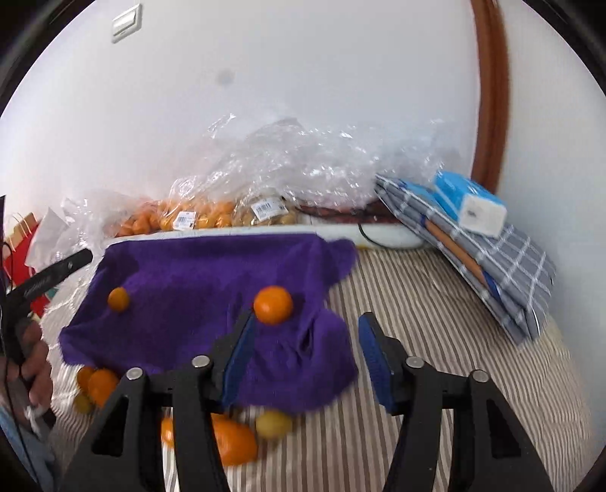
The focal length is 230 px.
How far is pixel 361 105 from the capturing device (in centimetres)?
37.0

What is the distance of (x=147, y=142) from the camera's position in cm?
37.2

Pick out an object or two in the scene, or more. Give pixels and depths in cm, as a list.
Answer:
- blue box [470, 206]: 27.5 cm
- towel [189, 280]: 28.8 cm
- striped cover [435, 325]: 22.5 cm
- yellow-green fruit [273, 424]: 14.0 cm

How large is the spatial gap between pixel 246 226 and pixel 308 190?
10.8 cm

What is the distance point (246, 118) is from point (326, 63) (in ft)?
0.607

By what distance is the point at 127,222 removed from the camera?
36.5cm

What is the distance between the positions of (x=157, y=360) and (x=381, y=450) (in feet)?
0.754

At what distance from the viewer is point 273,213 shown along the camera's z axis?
360mm

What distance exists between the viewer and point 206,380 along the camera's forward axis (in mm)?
66

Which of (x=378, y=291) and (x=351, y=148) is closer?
(x=378, y=291)

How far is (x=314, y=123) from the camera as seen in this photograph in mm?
390

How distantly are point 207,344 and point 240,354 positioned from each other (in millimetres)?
159

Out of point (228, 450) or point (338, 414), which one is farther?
point (338, 414)

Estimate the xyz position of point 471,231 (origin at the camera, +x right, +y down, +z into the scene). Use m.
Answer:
(0.248, -0.040, 0.288)

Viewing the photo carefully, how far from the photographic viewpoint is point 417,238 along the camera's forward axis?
0.308m

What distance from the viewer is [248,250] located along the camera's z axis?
0.312 m

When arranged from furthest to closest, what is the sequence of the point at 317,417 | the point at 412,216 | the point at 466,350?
the point at 412,216, the point at 466,350, the point at 317,417

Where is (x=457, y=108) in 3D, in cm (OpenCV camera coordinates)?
(33.2, -32.8, 35.7)
